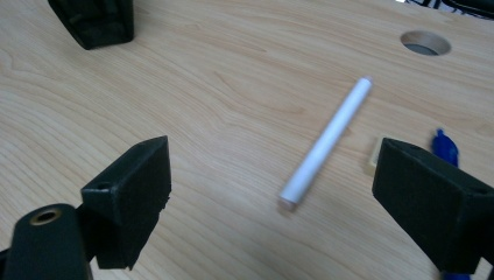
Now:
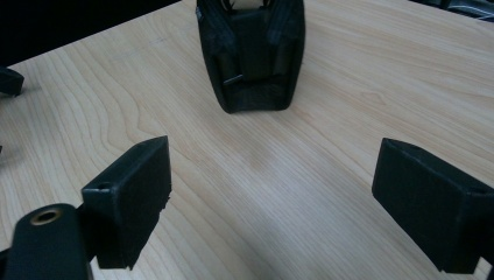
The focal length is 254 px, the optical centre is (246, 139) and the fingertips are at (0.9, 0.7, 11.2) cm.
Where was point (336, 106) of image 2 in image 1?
[167, 35]
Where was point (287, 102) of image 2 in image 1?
[130, 36]
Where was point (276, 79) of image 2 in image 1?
[113, 17]
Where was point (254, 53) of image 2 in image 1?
out of view
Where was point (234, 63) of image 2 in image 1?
[69, 4]
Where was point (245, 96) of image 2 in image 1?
[93, 34]
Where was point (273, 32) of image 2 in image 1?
out of view
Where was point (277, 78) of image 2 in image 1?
[113, 16]
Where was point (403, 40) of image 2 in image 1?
out of view
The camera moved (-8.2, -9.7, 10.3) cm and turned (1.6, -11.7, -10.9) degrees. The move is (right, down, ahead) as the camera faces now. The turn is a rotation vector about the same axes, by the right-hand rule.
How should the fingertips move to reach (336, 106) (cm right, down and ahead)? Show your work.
In image 1: (167, 35)
Lens distortion: small
With the camera's turn undone = (167, 35) rotated by (-1.6, 11.7, 10.9) degrees = (241, 39)
Parallax in x = 241 - 336 = -95 px
Pixels from centre = 241 - 246 = -5 px
Depth = (focal length * move right - pixels from centre * move ahead) / parallax = (254 * (-8.2) - (-5) * 10.3) / (-95) = (-2082.8 - (-51.5)) / (-95) = -2031.3 / (-95) = 21.4 cm
Right of the camera = (x - centre x) * depth / focal length = (336 - 246) * 21.4 / 254 = 7.6 cm
Down from the camera = (y - centre y) * depth / focal length = (106 - 139) * 21.4 / 254 = -2.8 cm
Offset = (right, down, depth) - fingertips = (7.6, -2.8, 21.4) - (0.9, 0.7, 11.2) = (6.7, -3.5, 10.2) cm
Would the fingertips close on that exact spot? no
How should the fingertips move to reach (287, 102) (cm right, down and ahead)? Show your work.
In image 1: (130, 36)
Lens distortion: small
With the camera's turn undone = (130, 36) rotated by (-1.6, 11.7, 10.9) degrees = (208, 36)
Parallax in x = 208 - 287 = -79 px
Pixels from centre = 208 - 246 = -38 px
Depth = (focal length * move right - pixels from centre * move ahead) / parallax = (254 * (-8.2) - (-38) * 10.3) / (-79) = (-2082.8 - (-391.4)) / (-79) = -1691.4 / (-79) = 21.4 cm
Right of the camera = (x - centre x) * depth / focal length = (287 - 246) * 21.4 / 254 = 3.5 cm
Down from the camera = (y - centre y) * depth / focal length = (102 - 139) * 21.4 / 254 = -3.1 cm
Offset = (right, down, depth) - fingertips = (3.5, -3.1, 21.4) - (0.9, 0.7, 11.2) = (2.6, -3.8, 10.2) cm
Would the fingertips close on that exact spot? no
